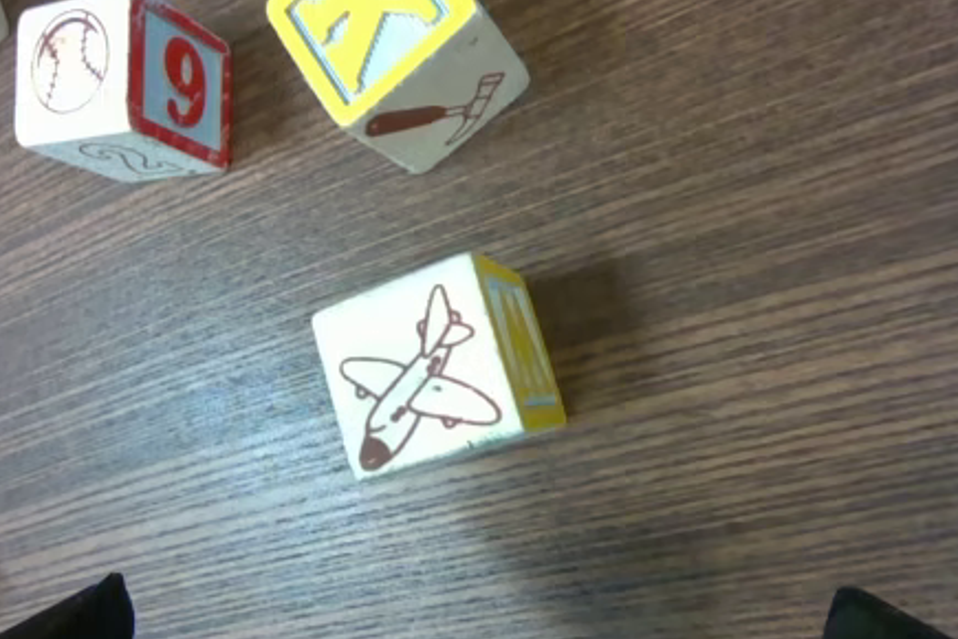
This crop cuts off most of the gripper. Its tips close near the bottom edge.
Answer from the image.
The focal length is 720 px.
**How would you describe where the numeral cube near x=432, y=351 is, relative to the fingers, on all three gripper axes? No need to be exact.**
Left: 1 centimetre, up: 3 centimetres, forward: 3 centimetres.

